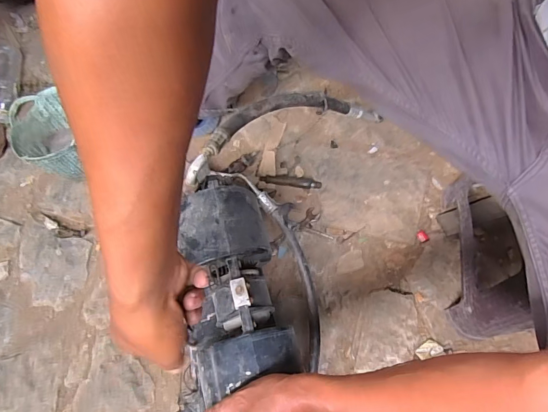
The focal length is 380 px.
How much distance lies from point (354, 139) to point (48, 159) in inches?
24.78

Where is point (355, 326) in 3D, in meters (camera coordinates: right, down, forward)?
(0.159, 0.234, 0.721)

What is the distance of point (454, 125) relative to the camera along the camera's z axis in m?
0.424

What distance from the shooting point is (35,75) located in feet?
3.273

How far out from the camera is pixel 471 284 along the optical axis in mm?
644

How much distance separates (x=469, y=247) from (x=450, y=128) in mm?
340

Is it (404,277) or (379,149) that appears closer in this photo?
(404,277)

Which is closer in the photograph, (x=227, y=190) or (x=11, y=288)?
(x=227, y=190)

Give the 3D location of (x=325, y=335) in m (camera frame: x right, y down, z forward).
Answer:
(0.101, 0.250, 0.718)

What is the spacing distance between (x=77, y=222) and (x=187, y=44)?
775 mm

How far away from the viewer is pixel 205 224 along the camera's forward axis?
20.26 inches

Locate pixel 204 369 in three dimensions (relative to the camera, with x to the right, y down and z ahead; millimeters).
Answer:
(-87, 206, 469)

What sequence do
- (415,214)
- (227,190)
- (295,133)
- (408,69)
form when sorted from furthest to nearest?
(295,133)
(415,214)
(227,190)
(408,69)

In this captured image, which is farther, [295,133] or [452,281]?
[295,133]

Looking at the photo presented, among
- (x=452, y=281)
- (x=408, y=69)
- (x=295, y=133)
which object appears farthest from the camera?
(x=295, y=133)

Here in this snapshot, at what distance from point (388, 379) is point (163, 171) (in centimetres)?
28.1

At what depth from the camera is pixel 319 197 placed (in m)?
0.821

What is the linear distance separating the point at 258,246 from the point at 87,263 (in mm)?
471

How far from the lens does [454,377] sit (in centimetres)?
30.0

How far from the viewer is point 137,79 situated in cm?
17.6

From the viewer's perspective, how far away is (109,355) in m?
0.726

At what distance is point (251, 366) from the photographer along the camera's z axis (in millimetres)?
441

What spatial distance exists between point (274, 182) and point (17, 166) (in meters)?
0.590
